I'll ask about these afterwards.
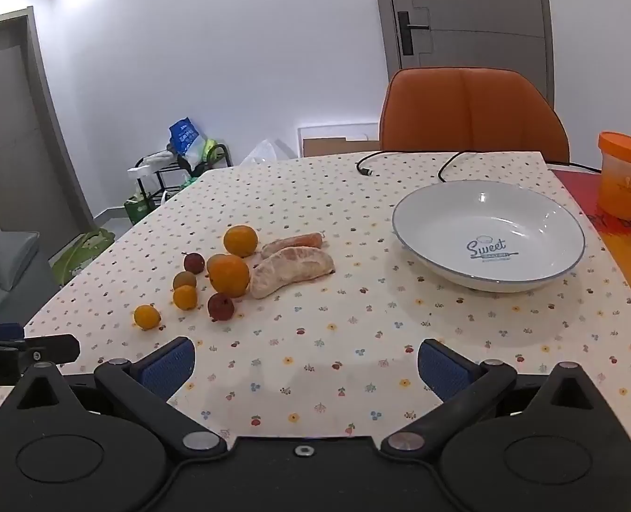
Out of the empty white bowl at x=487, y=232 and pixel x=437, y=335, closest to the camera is pixel x=437, y=335.
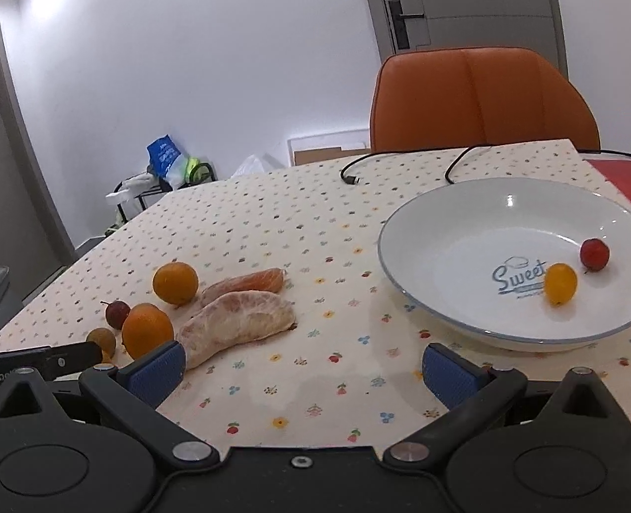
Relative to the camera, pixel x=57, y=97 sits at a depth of 2.0m.
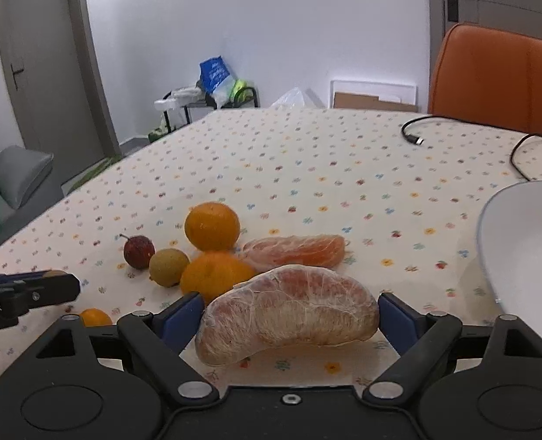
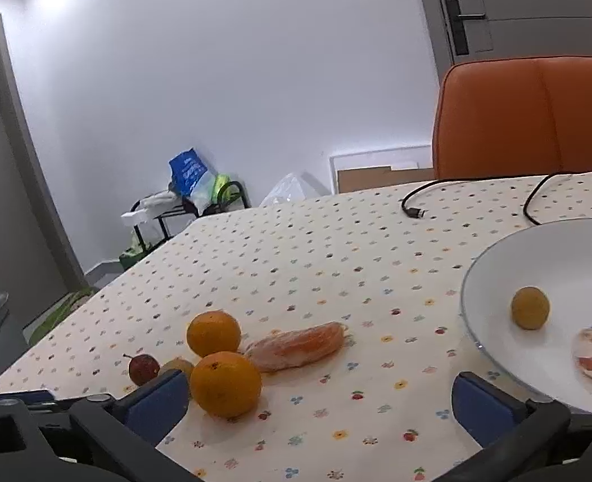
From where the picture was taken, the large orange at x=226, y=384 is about 0.2m away.
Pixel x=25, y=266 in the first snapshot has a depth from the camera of 1.2m.
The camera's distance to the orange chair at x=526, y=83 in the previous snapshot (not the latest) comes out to 0.5m.
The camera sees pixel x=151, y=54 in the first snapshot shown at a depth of 1.8m.
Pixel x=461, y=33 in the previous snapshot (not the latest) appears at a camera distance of 0.4m.
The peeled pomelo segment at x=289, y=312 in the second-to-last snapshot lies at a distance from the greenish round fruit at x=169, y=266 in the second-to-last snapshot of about 0.1m.
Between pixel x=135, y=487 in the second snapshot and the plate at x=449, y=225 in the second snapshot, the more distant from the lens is the plate at x=449, y=225 in the second snapshot.
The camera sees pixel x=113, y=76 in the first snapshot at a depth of 1.9m.
